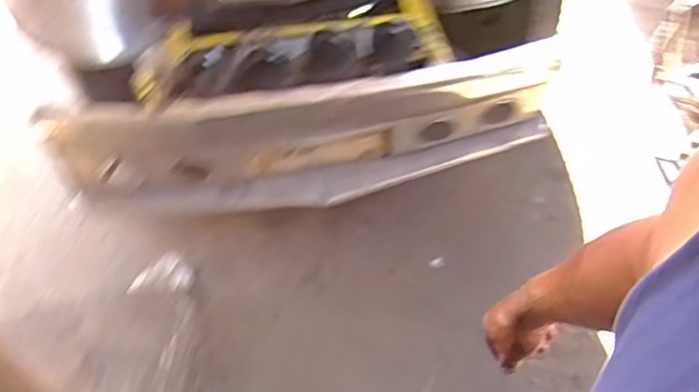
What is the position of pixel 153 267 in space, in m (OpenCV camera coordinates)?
(-0.548, 0.201, 1.847)

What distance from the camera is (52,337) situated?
157.6 centimetres

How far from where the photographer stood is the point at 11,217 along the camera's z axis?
7.395 ft

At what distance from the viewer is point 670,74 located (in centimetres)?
193.1

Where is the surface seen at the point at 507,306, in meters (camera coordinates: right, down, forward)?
(0.183, 0.128, 0.741)

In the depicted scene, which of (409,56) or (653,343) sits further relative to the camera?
(409,56)

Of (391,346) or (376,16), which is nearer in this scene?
(391,346)

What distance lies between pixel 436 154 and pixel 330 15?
0.521 metres

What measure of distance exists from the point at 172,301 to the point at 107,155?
411mm

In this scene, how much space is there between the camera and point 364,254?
6.173ft

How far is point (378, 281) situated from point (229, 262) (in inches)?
17.21

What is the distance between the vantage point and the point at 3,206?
2.241 m

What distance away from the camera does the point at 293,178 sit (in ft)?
5.896

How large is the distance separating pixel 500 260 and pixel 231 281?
79.8cm

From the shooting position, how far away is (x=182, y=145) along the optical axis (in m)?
1.683

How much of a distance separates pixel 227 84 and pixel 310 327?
2.143 ft

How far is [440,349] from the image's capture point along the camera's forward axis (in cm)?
162.3

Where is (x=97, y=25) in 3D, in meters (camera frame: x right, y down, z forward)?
(-0.650, -0.443, 1.700)

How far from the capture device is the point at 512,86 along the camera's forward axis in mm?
1697

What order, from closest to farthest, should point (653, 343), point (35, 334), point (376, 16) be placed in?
1. point (653, 343)
2. point (35, 334)
3. point (376, 16)

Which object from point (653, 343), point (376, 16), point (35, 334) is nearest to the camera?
point (653, 343)

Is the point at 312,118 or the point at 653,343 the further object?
the point at 312,118

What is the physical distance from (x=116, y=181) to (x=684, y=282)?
1.649 meters
